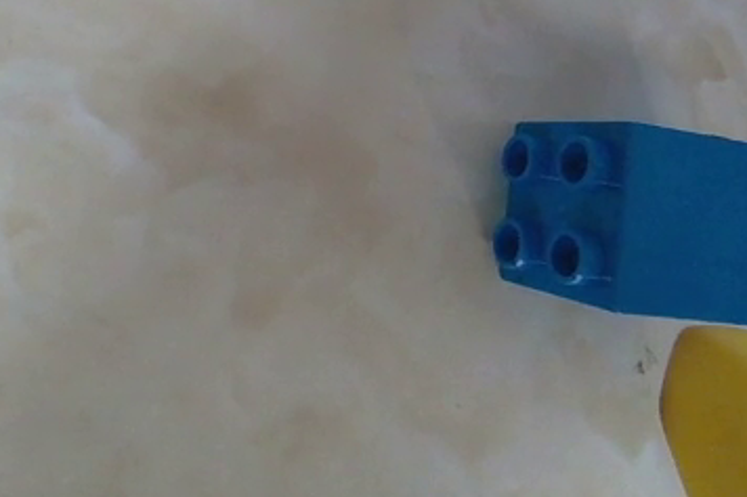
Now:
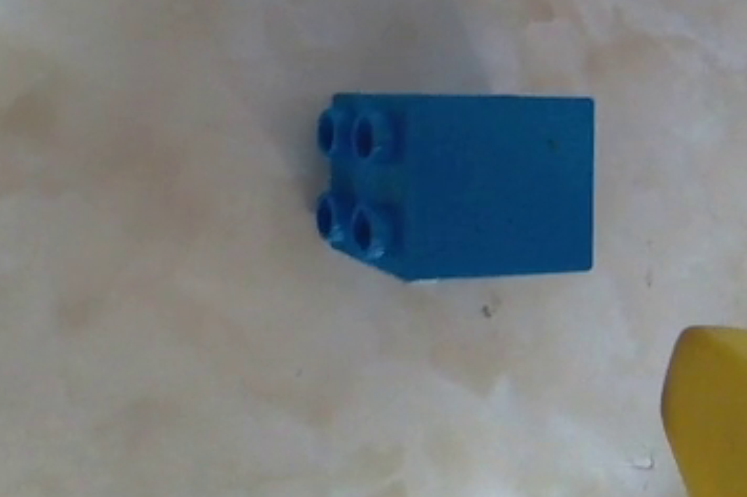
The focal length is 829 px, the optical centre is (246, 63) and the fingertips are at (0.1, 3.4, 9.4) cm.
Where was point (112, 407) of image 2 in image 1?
[275, 414]
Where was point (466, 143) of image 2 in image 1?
[680, 178]
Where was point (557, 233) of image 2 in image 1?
out of view
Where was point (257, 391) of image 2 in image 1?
[415, 418]
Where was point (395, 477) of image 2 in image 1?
out of view
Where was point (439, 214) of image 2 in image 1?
[649, 247]
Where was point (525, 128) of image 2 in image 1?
[734, 173]
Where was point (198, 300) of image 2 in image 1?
[370, 314]
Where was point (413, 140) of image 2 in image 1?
[632, 167]
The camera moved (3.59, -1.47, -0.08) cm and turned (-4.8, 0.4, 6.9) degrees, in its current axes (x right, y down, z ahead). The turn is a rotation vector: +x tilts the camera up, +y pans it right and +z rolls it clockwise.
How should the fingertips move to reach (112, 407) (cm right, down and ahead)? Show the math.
Match in image 1: (275, 414)
Lens distortion: small
Corrected for the turn = (275, 414) rotated by (4.8, -0.4, -6.9) degrees = (305, 329)
Disparity in x = 305 - 112 = 193 px
Pixels from centre = 305 - 246 = 59 px
Depth = (focal length * move right - pixels from centre * move ahead) / disparity = (829 * 3.59 - 59 * (-0.08)) / 193 = (2976.11 - (-4.72)) / 193 = 2980.83 / 193 = 15.4 cm
Right of the camera = (x - centre x) * depth / focal length = (112 - 246) * 15.4 / 829 = -2.5 cm
Down from the camera = (y - centre y) * depth / focal length = (407 - 63) * 15.4 / 829 = 6.4 cm
From the fingertips = (right, down, depth) - fingertips = (-2.5, 6.4, 15.4) - (0.1, 3.4, 9.4) = (-2.6, 3.0, 6.0) cm
Between the fingers? no
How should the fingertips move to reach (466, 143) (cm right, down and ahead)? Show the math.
Match in image 1: (680, 178)
Lens distortion: small
Corrected for the turn = (680, 178) rotated by (4.8, -0.4, -6.9) degrees = (677, 56)
Disparity in x = 677 - 466 = 211 px
Pixels from centre = 677 - 246 = 431 px
Depth = (focal length * move right - pixels from centre * move ahead) / disparity = (829 * 3.59 - 431 * (-0.08)) / 211 = (2976.11 - (-34.48)) / 211 = 3010.59 / 211 = 14.3 cm
Right of the camera = (x - centre x) * depth / focal length = (466 - 246) * 14.3 / 829 = 3.8 cm
Down from the camera = (y - centre y) * depth / focal length = (143 - 63) * 14.3 / 829 = 1.4 cm
From the fingertips = (right, down, depth) - fingertips = (3.8, 1.4, 14.3) - (0.1, 3.4, 9.4) = (3.7, -2.0, 4.9) cm
Between the fingers? no
